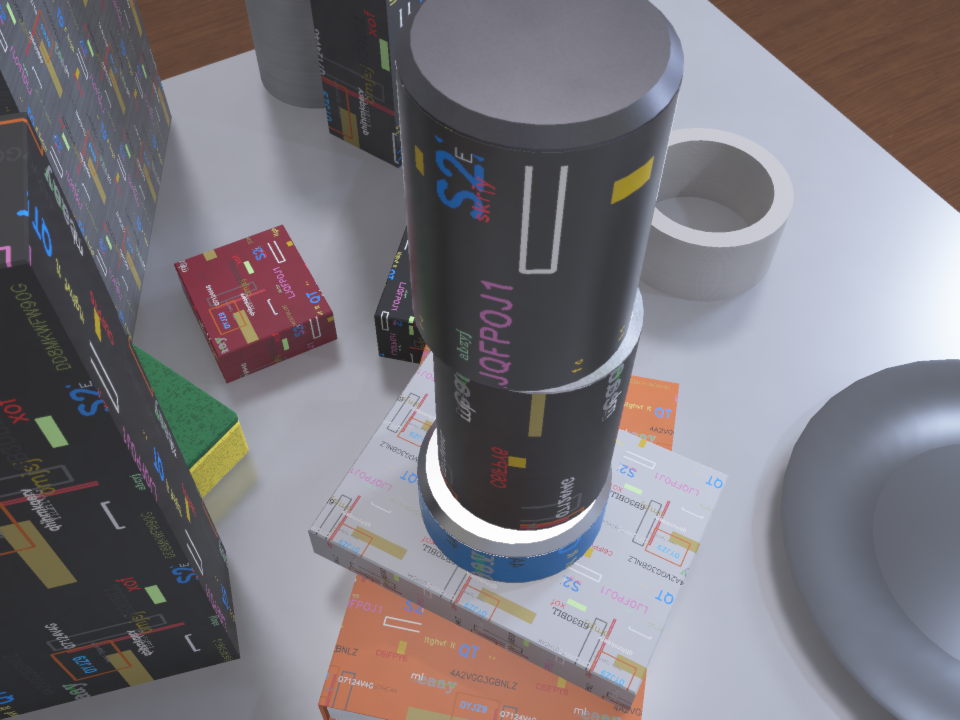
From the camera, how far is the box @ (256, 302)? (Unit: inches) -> 22.1 inches.
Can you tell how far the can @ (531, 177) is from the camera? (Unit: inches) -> 9.6 inches.
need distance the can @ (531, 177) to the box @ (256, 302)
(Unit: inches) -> 13.6 inches.
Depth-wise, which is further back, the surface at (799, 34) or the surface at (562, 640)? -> The surface at (799, 34).
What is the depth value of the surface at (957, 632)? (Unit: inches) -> 18.8 inches.
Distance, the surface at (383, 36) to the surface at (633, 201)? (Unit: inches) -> 14.2 inches.
